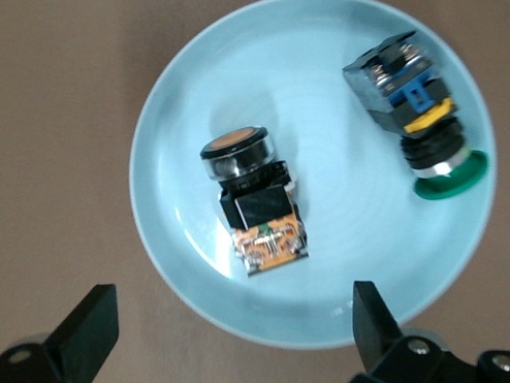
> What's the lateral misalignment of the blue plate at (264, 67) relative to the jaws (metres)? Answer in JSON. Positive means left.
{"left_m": -0.012}
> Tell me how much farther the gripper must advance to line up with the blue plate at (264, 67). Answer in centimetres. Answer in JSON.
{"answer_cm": 5.3}
